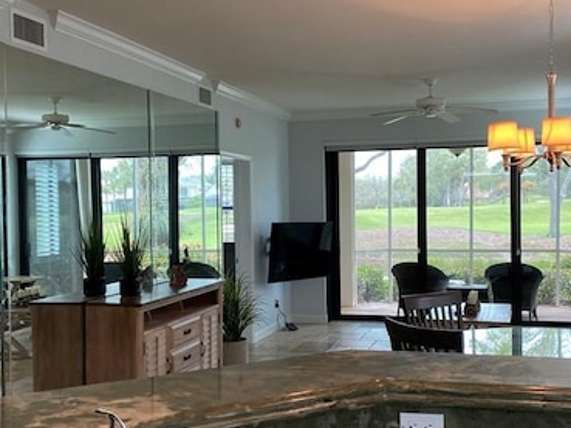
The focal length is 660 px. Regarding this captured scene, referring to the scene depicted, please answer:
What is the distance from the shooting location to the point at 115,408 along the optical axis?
1558mm

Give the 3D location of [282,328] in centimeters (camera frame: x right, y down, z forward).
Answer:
(-3, 141, 815)

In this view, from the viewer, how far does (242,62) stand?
5.46 metres

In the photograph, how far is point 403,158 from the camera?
27.3ft

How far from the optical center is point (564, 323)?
294 inches

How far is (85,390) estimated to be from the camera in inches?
68.5

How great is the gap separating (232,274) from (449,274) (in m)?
2.85

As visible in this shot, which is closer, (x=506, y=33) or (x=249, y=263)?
(x=506, y=33)

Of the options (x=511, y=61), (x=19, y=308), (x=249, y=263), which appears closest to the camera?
(x=19, y=308)

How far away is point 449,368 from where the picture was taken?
1831 millimetres

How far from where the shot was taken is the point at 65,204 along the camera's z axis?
13.7 ft

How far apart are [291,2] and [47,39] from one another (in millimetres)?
1453

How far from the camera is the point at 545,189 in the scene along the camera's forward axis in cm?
770

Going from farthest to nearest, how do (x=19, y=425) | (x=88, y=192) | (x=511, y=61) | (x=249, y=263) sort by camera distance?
1. (x=249, y=263)
2. (x=511, y=61)
3. (x=88, y=192)
4. (x=19, y=425)

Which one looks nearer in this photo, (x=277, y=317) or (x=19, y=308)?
(x=19, y=308)

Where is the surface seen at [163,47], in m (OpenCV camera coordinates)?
(-0.88, -1.21, 4.92)

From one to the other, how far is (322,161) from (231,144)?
1.85 metres

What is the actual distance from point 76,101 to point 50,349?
1527mm

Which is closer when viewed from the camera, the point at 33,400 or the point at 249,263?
the point at 33,400

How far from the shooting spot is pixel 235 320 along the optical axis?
20.9 feet

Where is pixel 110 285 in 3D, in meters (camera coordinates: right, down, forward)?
(-1.15, 0.47, 4.48)

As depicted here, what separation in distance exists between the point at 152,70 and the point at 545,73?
11.1 feet

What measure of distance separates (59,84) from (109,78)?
1.99ft
